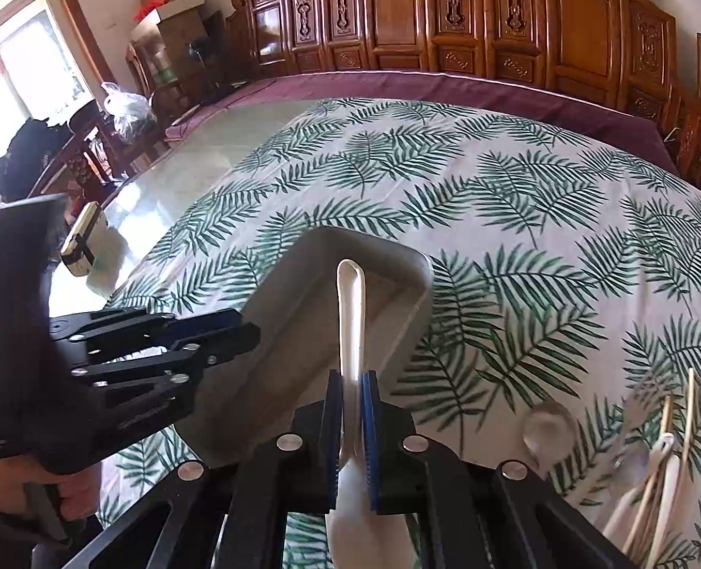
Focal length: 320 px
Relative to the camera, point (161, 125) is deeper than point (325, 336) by 107.3 centimeters.
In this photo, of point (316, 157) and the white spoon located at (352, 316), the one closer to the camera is the white spoon located at (352, 316).
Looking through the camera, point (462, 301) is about 26.2 centimeters away.
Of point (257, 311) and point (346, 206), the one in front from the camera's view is point (257, 311).
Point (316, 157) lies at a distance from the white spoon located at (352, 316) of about 39.1 centimeters.
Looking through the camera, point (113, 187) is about 106.4 centimeters away.
